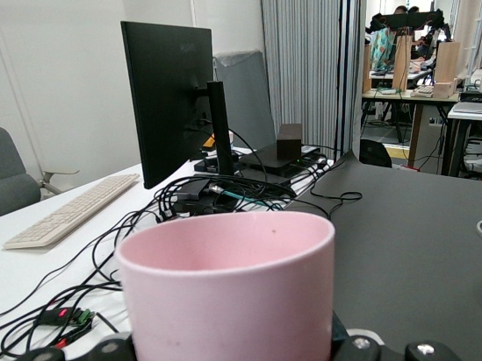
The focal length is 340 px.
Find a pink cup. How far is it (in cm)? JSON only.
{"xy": [228, 313], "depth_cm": 9.2}
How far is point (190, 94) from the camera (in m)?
0.875
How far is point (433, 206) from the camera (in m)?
0.891
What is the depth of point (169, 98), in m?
0.760
